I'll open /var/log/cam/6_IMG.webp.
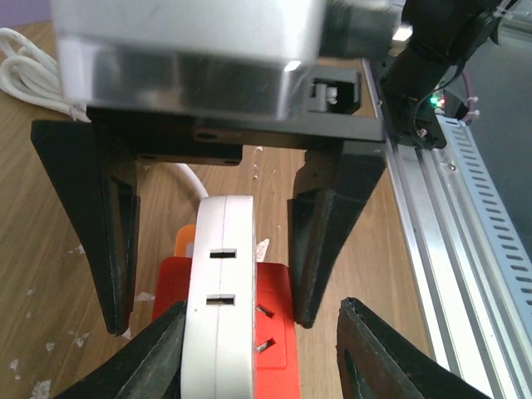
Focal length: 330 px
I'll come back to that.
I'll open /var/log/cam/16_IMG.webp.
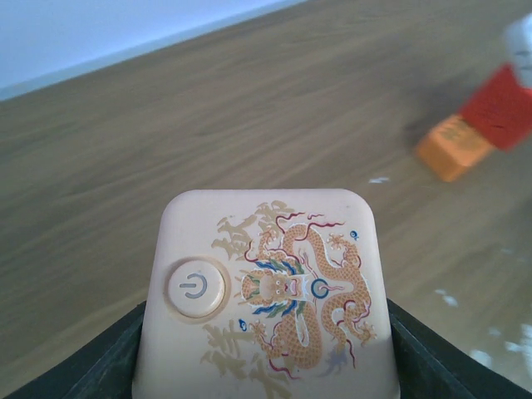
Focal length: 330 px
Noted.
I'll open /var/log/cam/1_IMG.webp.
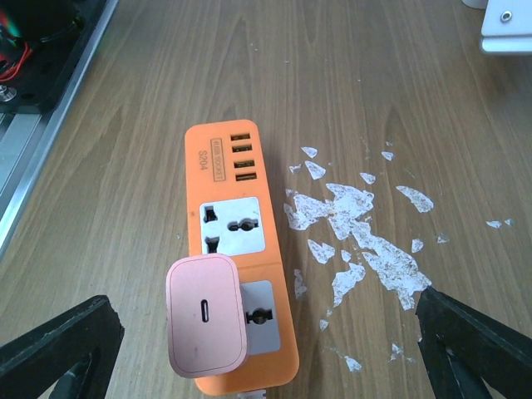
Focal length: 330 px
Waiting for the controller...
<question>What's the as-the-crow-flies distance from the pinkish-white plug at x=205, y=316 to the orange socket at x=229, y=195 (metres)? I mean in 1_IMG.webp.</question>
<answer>0.086 m</answer>
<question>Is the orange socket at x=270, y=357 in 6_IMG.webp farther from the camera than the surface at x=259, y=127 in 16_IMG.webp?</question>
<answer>no</answer>
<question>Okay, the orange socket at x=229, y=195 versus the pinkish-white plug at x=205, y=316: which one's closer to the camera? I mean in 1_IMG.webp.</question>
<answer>the pinkish-white plug</answer>
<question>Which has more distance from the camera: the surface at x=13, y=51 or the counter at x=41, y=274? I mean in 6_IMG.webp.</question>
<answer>the surface at x=13, y=51</answer>
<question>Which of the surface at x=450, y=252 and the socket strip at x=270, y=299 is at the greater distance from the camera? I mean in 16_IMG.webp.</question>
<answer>the surface at x=450, y=252</answer>
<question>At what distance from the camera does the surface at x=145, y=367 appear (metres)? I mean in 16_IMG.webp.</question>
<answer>0.068 m</answer>
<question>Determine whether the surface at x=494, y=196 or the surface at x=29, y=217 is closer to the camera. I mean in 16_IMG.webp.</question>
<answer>the surface at x=29, y=217</answer>
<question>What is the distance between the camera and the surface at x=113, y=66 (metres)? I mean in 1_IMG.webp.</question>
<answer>0.292 m</answer>
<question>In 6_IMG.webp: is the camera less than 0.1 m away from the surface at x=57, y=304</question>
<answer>no</answer>
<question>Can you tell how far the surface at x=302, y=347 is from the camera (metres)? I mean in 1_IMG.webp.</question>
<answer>0.179 m</answer>
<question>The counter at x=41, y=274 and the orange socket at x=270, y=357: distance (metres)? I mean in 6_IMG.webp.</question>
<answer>0.174 m</answer>
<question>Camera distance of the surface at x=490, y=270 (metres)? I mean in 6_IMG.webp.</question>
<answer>0.293 m</answer>
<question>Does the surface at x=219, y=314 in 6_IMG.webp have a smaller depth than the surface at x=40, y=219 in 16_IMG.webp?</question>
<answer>yes</answer>
